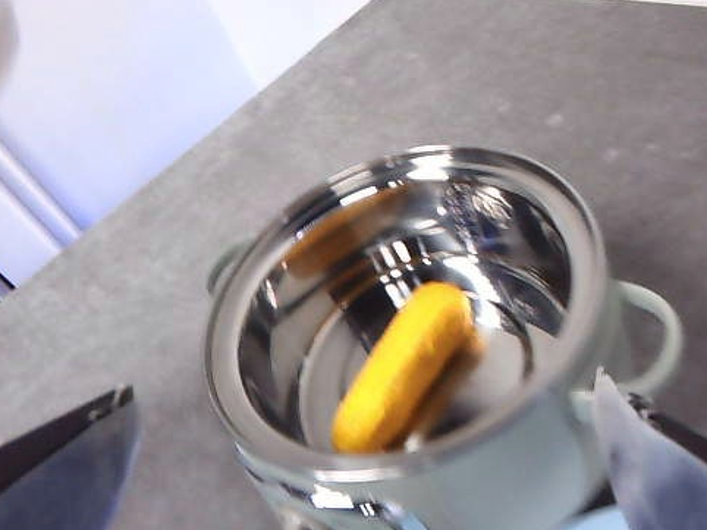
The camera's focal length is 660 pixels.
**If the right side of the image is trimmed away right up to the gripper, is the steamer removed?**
yes

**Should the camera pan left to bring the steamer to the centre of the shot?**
no

